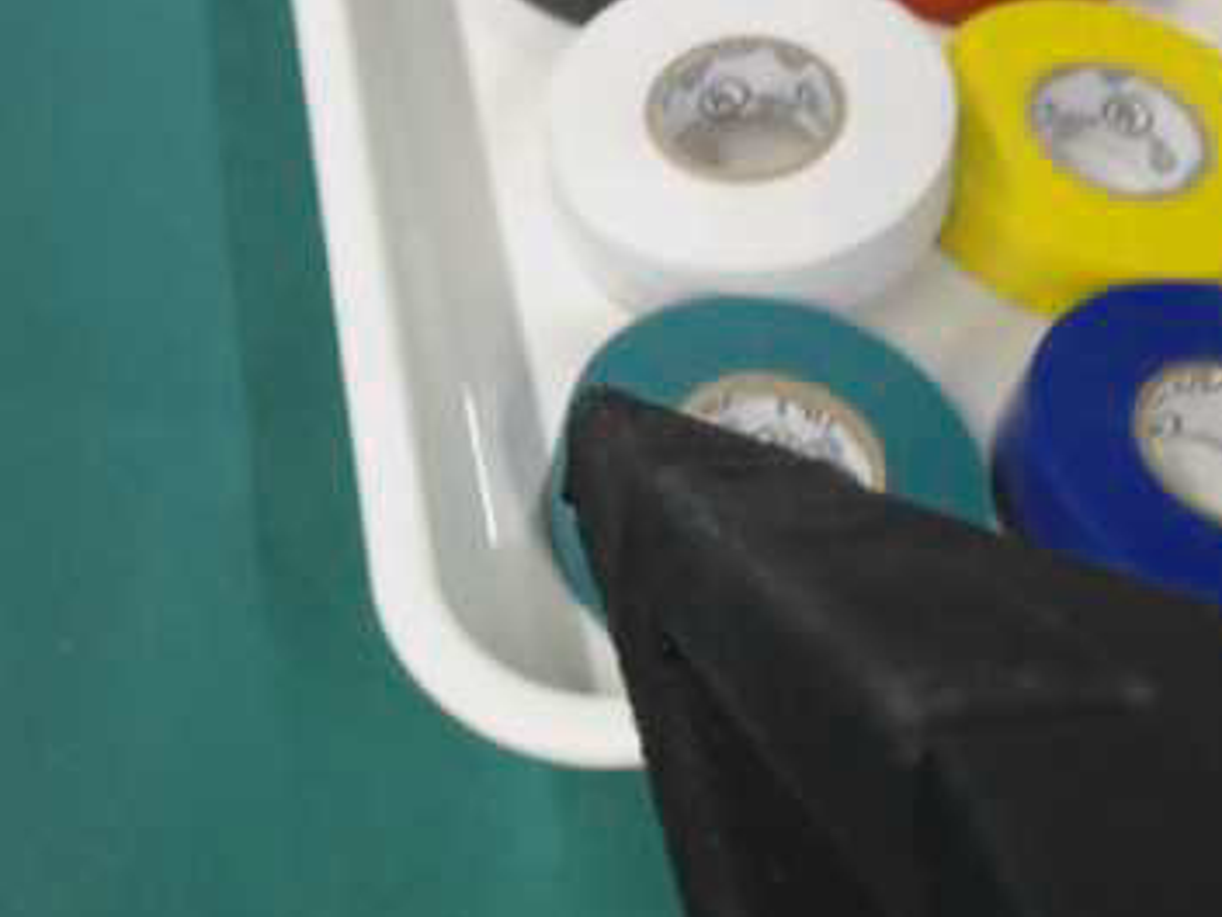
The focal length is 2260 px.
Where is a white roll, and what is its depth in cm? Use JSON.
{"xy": [751, 119], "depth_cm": 44.1}
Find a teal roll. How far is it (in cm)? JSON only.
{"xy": [789, 376], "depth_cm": 38.9}
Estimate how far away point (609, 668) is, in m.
0.377
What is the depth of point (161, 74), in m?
0.456
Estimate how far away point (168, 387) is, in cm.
40.8
